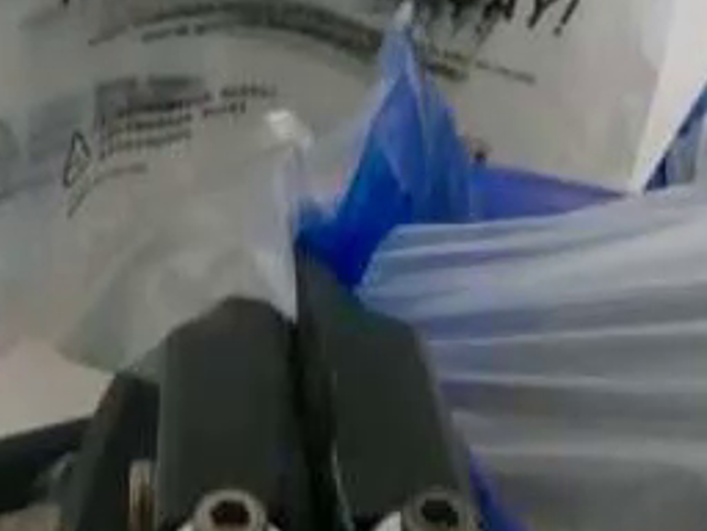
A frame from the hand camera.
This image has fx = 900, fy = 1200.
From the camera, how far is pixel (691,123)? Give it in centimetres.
Pixel (691,123) sits about 92.1cm away.
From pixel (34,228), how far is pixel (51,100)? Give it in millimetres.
Roughly 42mm.
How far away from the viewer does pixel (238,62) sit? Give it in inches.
That's 15.8in.
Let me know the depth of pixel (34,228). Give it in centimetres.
Its depth is about 35.0cm.
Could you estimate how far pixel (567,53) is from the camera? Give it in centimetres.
That's 41.0cm.
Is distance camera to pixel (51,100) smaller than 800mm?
Yes.
